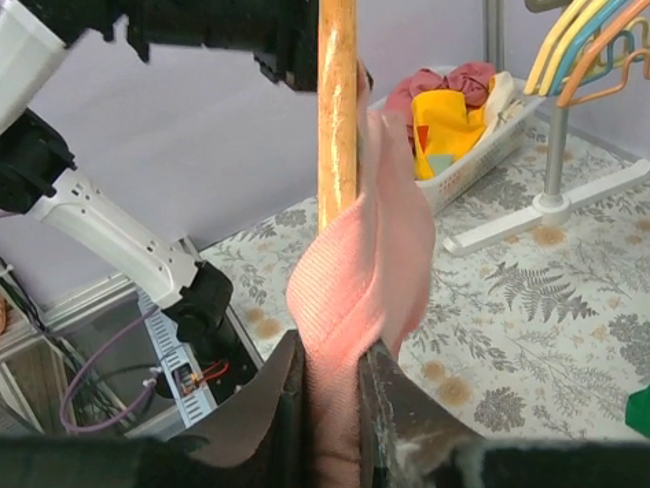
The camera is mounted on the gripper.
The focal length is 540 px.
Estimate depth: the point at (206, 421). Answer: 8.5cm
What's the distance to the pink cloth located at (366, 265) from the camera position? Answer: 13.3cm
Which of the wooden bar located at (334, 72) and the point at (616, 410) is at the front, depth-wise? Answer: the wooden bar located at (334, 72)
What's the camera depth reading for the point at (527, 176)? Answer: 94.5cm
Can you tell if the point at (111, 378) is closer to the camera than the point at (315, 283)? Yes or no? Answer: no
